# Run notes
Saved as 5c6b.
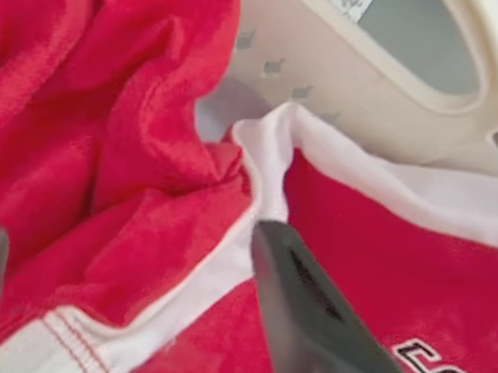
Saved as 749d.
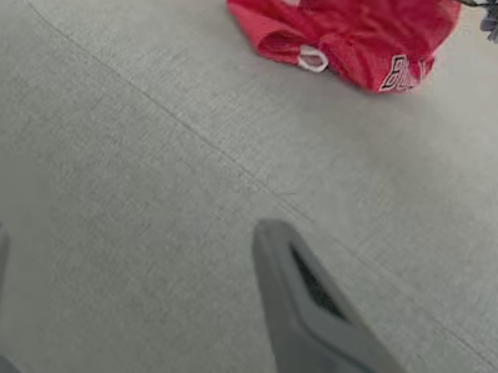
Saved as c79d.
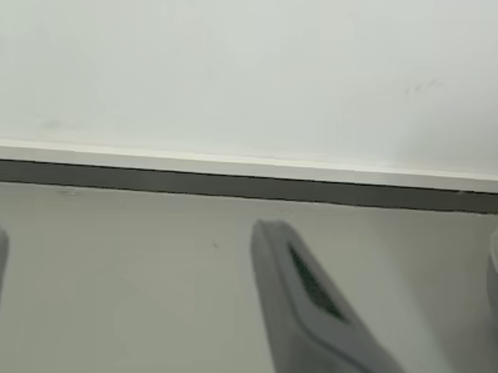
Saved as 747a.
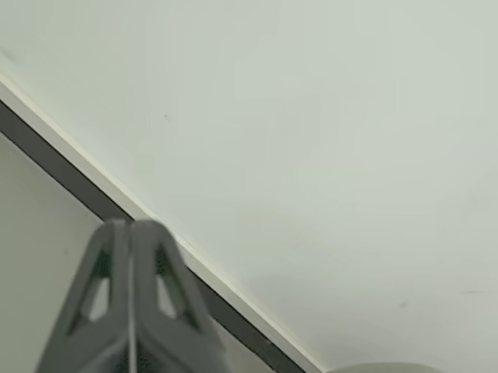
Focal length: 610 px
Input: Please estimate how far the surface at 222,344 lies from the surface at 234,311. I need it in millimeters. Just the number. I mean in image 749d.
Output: 22
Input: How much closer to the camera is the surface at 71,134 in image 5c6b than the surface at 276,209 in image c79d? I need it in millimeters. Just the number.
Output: 780
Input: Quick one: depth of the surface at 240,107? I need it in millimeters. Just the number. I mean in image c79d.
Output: 849
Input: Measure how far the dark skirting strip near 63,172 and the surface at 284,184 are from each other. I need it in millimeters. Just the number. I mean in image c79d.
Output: 327
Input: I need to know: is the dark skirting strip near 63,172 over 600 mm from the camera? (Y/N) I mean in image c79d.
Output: Y
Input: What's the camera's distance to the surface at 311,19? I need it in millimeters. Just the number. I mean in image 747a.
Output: 740
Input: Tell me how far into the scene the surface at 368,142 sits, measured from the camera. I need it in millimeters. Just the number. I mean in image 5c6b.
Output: 186
